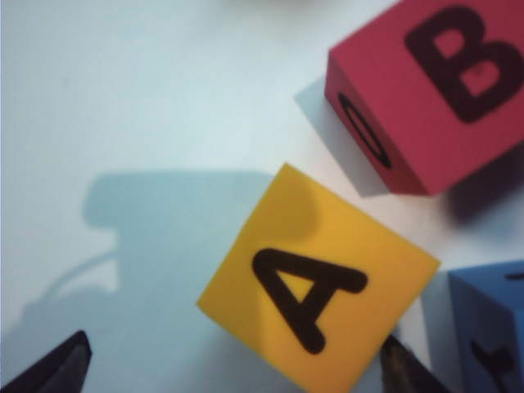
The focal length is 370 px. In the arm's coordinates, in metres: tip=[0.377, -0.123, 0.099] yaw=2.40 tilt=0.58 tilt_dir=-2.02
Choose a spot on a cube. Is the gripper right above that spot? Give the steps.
Cube: pixel (315, 282)
Going straight down, the gripper lands at: (242, 333)
Error right in the image: about 0.020 m
Error up in the image: about 0.015 m
Image right, in the arm's axes = (cos(yaw), sin(yaw)) = (cos(2.40), sin(2.40)) = (-0.737, 0.675)
Image up, in the arm's axes = (-sin(yaw), cos(yaw)) = (-0.675, -0.737)
Move = error right * image right + error up * image up = 0.020 * (-0.737, 0.675) + 0.015 * (-0.675, -0.737) = (-0.025, 0.002) m
New position = tip + move = (0.377, -0.123) + (-0.025, 0.002) = (0.352, -0.121) m
Length of the move = sqrt((-0.025)^2 + 0.002^2) = 0.025 m
Lined up (within 0.02 m)? 0.025 >= 0.02, so no
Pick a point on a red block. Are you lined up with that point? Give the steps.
Red block: pixel (424, 88)
Going straight down, the gripper lands at: (242, 333)
Error right in the image: about 0.048 m
Error up in the image: about 0.068 m
Image right, in the arm's axes = (cos(yaw), sin(yaw)) = (cos(2.40), sin(2.40)) = (-0.737, 0.675)
Image up, in the arm's axes = (-sin(yaw), cos(yaw)) = (-0.675, -0.737)
Move = error right * image right + error up * image up = 0.048 * (-0.737, 0.675) + 0.068 * (-0.675, -0.737) = (-0.081, -0.018) m
New position = tip + move = (0.377, -0.123) + (-0.081, -0.018) = (0.296, -0.141) m
Length of the move = sqrt((-0.081)^2 + (-0.018)^2) = 0.083 m
Lined up (within 0.02 m)? 0.083 >= 0.02, so no
